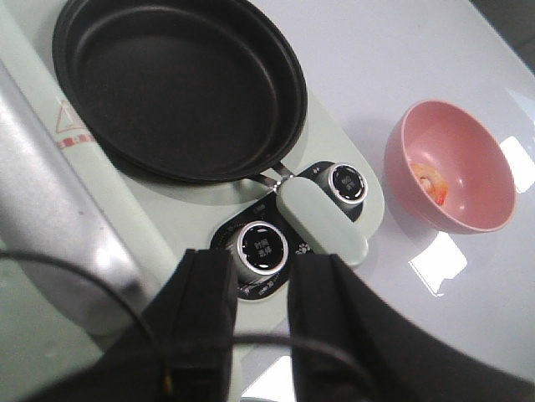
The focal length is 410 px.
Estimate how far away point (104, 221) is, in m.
0.121
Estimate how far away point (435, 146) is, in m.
0.426
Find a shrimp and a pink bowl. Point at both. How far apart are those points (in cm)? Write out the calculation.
Shrimp: pixel (433, 183), depth ≈ 40.9 cm
Pink bowl: pixel (437, 136), depth ≈ 42.0 cm
Difference across the image ≈ 4.9 cm
Depth difference = 42.0 - 40.9 = 1.1 cm
Total distance = sqrt(difference across the image^2 + depth difference^2) = sqrt(4.9^2 + 1.1^2) = 5.0 cm
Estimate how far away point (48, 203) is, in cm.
11.4
